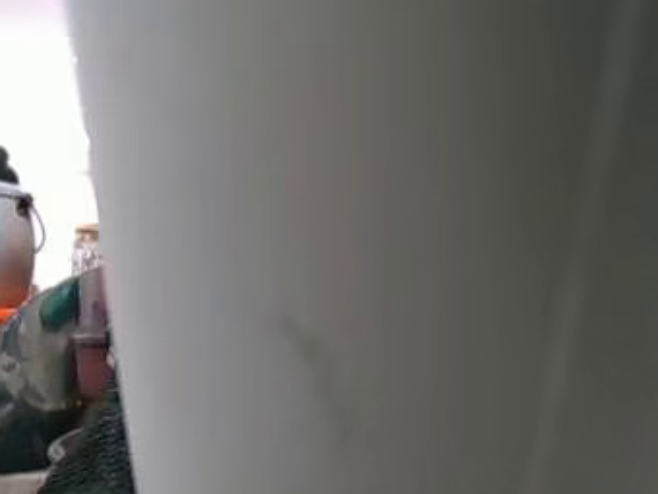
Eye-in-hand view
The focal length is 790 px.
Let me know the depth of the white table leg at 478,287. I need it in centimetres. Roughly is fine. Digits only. 5
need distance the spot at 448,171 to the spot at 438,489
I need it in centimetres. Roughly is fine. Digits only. 2
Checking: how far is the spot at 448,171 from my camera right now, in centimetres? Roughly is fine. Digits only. 5
